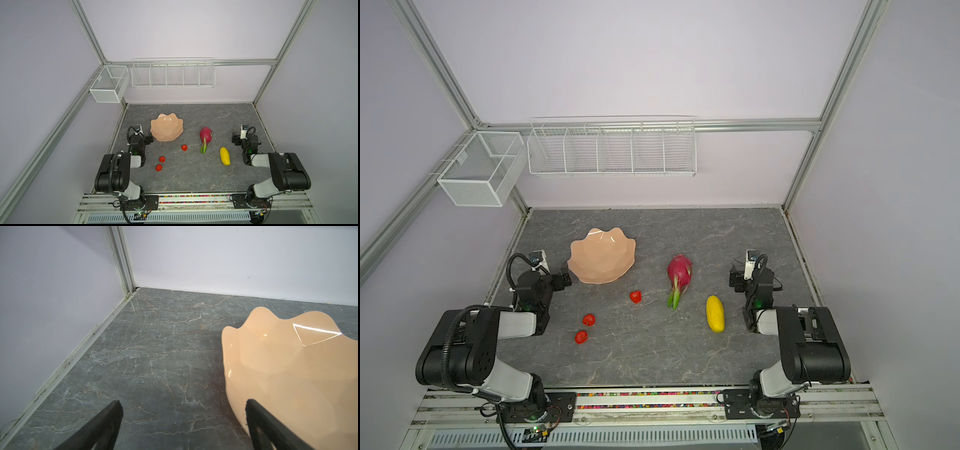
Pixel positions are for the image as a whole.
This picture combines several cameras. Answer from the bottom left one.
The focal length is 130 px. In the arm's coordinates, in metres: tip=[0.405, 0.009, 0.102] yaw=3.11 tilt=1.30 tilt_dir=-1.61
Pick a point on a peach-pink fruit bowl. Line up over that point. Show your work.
Peach-pink fruit bowl: at (286, 365)
Going straight down, the gripper lands at: (179, 439)
Offset right in the image ≈ 0.182 m
Offset up in the image ≈ 0.087 m
Image right, in the arm's axes = (cos(yaw), sin(yaw)) = (cos(3.11), sin(3.11)) = (-1.000, 0.032)
Image up, in the arm's axes = (-sin(yaw), cos(yaw)) = (-0.032, -1.000)
Move = offset right × image right + offset up × image up = 0.182 × (-1.000, 0.032) + 0.087 × (-0.032, -1.000) = (-0.185, -0.081) m
Goal = tip + move = (0.405, 0.009) + (-0.185, -0.081) = (0.220, -0.072) m
Length of the move = √((-0.185)² + (-0.081)²) = 0.202 m
Lined up before moving (within 0.02 m)? 0.202 ≥ 0.02, so no
